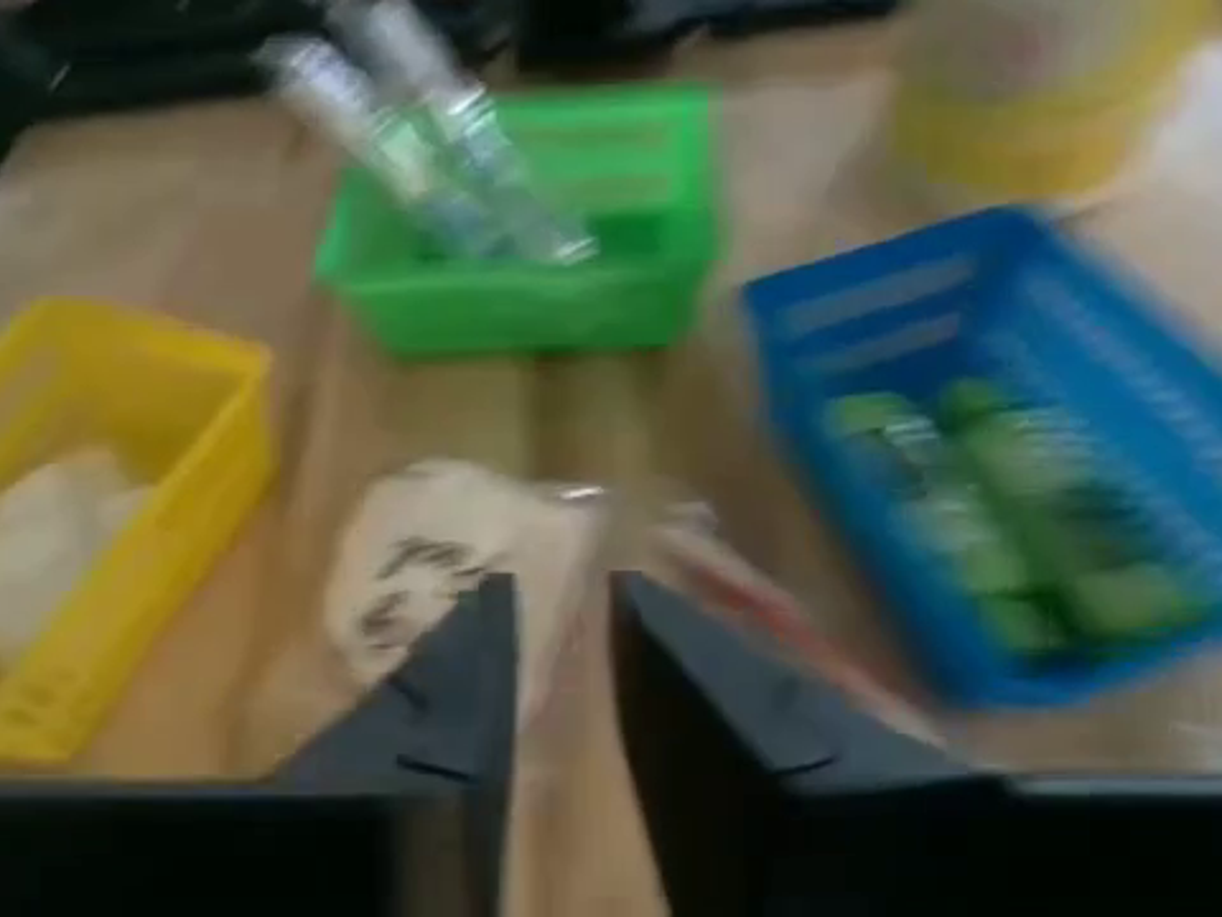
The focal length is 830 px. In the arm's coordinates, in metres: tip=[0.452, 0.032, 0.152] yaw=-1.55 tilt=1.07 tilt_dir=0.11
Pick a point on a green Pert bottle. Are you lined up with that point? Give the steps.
Green Pert bottle: at (1070, 510)
Spot straight below the gripper: (622, 886)
Gap right in the picture ≈ 0.141 m
Gap up in the picture ≈ 0.091 m
Picture right, in the arm's axes = (cos(yaw), sin(yaw)) = (cos(-1.55), sin(-1.55)) = (0.021, -1.000)
Picture up, in the arm's axes = (-sin(yaw), cos(yaw)) = (1.000, 0.021)
Move = gap right * picture right + gap up * picture up = 0.141 * (0.021, -1.000) + 0.091 * (1.000, 0.021) = (0.094, -0.139) m
Target = tip + move = (0.452, 0.032) + (0.094, -0.139) = (0.546, -0.107) m
Length of the move = sqrt(0.094^2 + (-0.139)^2) = 0.168 m
Lined up (within 0.02 m)? 0.168 >= 0.02, so no
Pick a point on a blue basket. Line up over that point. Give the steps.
Blue basket: at (973, 296)
Spot straight below the gripper: (622, 886)
Gap right in the picture ≈ 0.147 m
Gap up in the picture ≈ 0.186 m
Picture right, in the arm's axes = (cos(yaw), sin(yaw)) = (cos(-1.55), sin(-1.55)) = (0.021, -1.000)
Picture up, in the arm's axes = (-sin(yaw), cos(yaw)) = (1.000, 0.021)
Move = gap right * picture right + gap up * picture up = 0.147 * (0.021, -1.000) + 0.186 * (1.000, 0.021) = (0.189, -0.143) m
Target = tip + move = (0.452, 0.032) + (0.189, -0.143) = (0.641, -0.111) m
Length of the move = sqrt(0.189^2 + (-0.143)^2) = 0.237 m
Already lined up (within 0.02 m)? 0.237 >= 0.02, so no
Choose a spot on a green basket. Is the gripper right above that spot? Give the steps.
Green basket: at (612, 141)
Spot straight below the gripper: (622, 886)
Gap right in the picture ≈ 0.024 m
Gap up in the picture ≈ 0.290 m
Picture right, in the arm's axes = (cos(yaw), sin(yaw)) = (cos(-1.55), sin(-1.55)) = (0.021, -1.000)
Picture up, in the arm's axes = (-sin(yaw), cos(yaw)) = (1.000, 0.021)
Move = gap right * picture right + gap up * picture up = 0.024 * (0.021, -1.000) + 0.290 * (1.000, 0.021) = (0.291, -0.018) m
Target = tip + move = (0.452, 0.032) + (0.291, -0.018) = (0.743, 0.014) m
Length of the move = sqrt(0.291^2 + (-0.018)^2) = 0.292 m
Lined up (within 0.02 m)? 0.292 >= 0.02, so no
